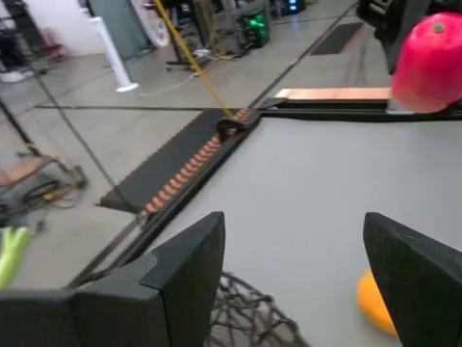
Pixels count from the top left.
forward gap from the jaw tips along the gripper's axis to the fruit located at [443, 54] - 137 millimetres
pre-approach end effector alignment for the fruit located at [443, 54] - 113 millimetres right, 62 millimetres up
